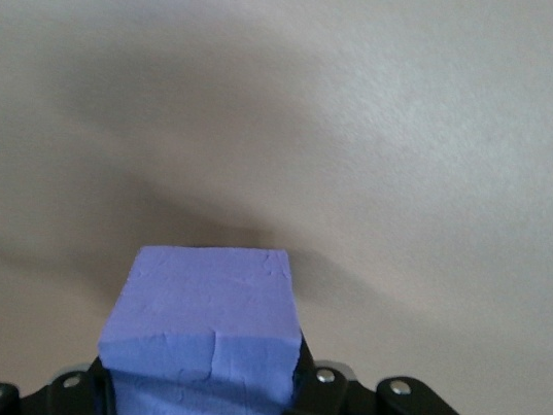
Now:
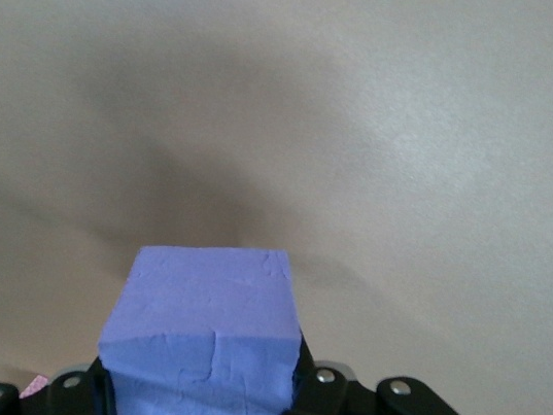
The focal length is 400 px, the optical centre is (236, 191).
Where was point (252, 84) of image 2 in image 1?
[59, 9]
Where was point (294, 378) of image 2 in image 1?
on the gripper
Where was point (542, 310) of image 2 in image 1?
[436, 223]
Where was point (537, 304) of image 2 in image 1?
[429, 216]
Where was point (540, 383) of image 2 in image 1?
[450, 307]
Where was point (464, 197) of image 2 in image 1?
[323, 102]
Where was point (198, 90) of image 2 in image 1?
[0, 26]
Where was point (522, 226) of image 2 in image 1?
[395, 126]
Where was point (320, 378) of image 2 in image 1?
on the gripper
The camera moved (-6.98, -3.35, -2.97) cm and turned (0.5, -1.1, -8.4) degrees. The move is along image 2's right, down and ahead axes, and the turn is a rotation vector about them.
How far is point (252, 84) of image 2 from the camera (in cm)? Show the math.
Same point in image 1: (59, 9)
Lens distortion: small
Corrected for the turn = (59, 9) rotated by (-0.5, 1.1, 8.4) degrees = (97, -8)
Disparity in x = 97 − 252 = -155 px
Pixels from centre = 97 − 236 = -139 px
Depth = (focal length × move right − pixels from centre × move ahead) ÷ disparity = (400 × (-6.98) − (-139) × (-2.97)) ÷ (-155) = (-2792 − 412.83) ÷ (-155) = -3204.83 ÷ (-155) = 20.7 cm
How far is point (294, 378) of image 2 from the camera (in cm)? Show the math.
Same point in image 1: it moves with the camera, so can't triangulate
Estimated depth ≈ 12.3 cm
